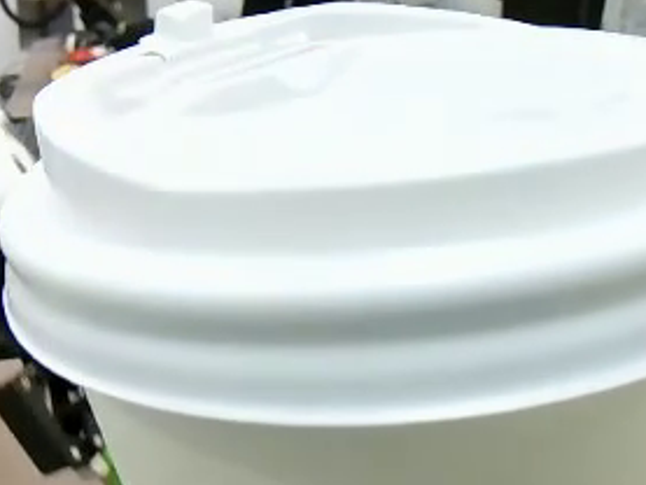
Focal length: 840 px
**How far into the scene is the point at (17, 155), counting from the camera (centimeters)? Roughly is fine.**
Roughly 43 centimeters

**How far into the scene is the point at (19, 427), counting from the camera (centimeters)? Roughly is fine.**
Roughly 44 centimeters

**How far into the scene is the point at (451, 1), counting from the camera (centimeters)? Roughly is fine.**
Roughly 425 centimeters

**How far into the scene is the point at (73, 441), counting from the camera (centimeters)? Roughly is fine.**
Roughly 44 centimeters

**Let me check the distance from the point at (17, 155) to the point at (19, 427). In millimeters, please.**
Roughly 145 millimeters

